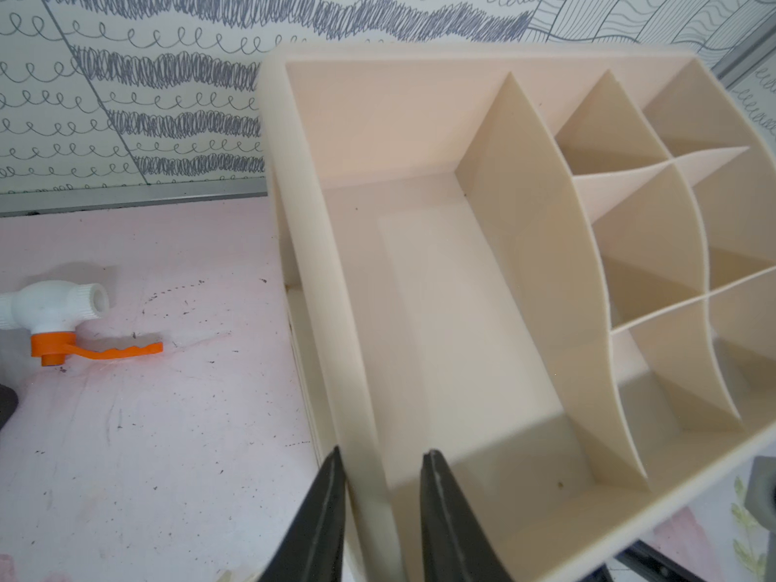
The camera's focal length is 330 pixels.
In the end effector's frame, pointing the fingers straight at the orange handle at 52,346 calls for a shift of 27.6 cm to the left and 7.8 cm down.
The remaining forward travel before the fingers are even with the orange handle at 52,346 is 16.1 cm.
